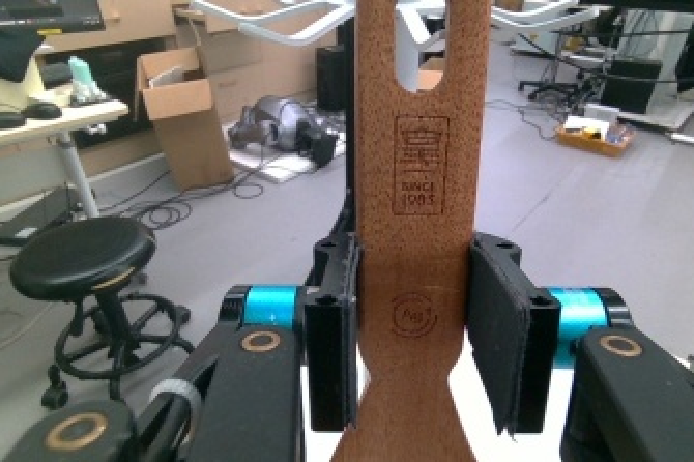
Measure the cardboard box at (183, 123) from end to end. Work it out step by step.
Real size ≈ 67.8 cm
Opposite edges: (164, 52), (200, 186)
Size in pixels = √((200 - 164)² + (186 - 52)²) = 139 px
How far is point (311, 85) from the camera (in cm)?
322.1
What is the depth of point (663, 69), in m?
3.110
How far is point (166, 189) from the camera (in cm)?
223.4
